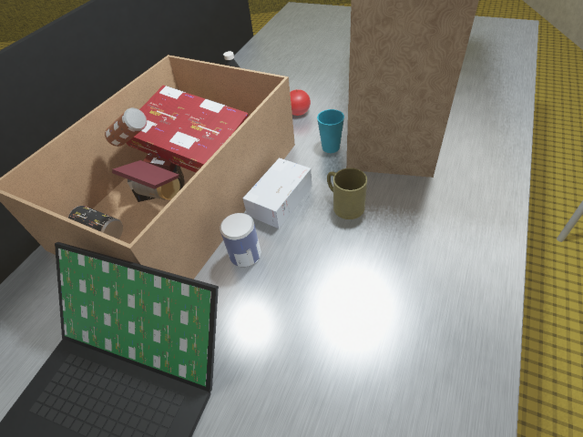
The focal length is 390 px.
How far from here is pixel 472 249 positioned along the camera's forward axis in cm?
86.9

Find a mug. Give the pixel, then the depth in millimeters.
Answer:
(348, 199), 906 millimeters

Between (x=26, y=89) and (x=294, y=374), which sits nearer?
(x=294, y=374)

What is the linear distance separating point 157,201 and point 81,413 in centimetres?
53.3

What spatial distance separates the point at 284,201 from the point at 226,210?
0.140m

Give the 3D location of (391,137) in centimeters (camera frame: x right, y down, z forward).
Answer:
(24.7, -20.2, 96.3)

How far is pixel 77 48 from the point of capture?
1.203m

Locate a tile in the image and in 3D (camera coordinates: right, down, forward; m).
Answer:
[146,174], at (-0.322, -0.098, 0.862)

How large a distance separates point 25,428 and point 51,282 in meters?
0.324

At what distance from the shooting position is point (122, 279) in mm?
699

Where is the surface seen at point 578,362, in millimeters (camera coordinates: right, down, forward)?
(1031, 518, 1395)

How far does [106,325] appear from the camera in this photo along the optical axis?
74.3cm

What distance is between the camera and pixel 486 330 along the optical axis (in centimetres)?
74.6

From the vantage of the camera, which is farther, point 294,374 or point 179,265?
point 179,265

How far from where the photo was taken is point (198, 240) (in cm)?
84.9

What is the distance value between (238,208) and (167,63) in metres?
0.519

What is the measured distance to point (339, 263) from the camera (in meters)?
0.874

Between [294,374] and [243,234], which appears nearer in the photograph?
[294,374]

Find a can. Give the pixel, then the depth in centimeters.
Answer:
(240, 239), 81.2 centimeters

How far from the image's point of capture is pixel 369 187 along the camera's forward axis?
1025 millimetres
